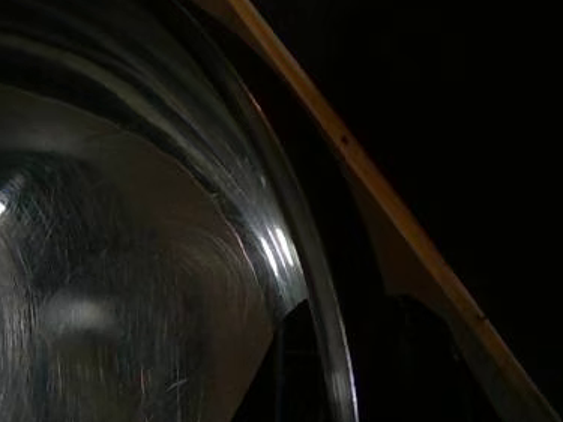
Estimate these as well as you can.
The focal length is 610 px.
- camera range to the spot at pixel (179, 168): 12.9 cm
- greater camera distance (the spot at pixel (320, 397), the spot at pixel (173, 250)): the spot at pixel (173, 250)
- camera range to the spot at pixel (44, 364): 14.3 cm
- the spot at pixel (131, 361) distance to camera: 13.2 cm
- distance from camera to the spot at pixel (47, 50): 13.6 cm
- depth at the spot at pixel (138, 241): 13.3 cm
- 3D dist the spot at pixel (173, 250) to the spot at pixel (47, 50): 5.2 cm
